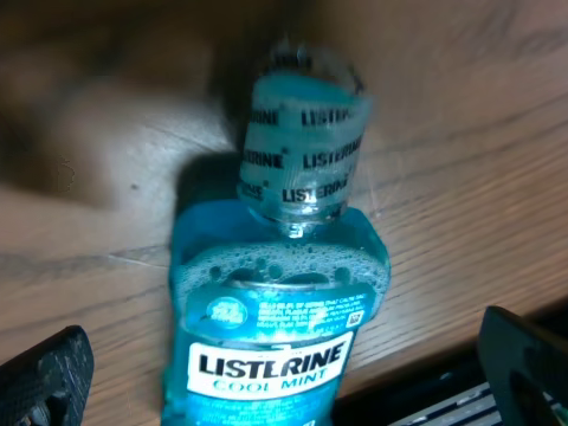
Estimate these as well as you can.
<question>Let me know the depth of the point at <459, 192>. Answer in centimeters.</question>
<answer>The camera is 15.5 centimeters from the point at <459, 192>.</answer>
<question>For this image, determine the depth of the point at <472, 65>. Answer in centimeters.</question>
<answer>I'd say 13.0 centimeters.</answer>
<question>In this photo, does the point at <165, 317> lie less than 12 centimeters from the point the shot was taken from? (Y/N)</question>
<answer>N</answer>
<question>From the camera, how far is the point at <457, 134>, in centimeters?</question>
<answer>I'd estimate 14.1 centimeters.</answer>
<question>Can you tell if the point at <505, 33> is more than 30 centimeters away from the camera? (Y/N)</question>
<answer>N</answer>
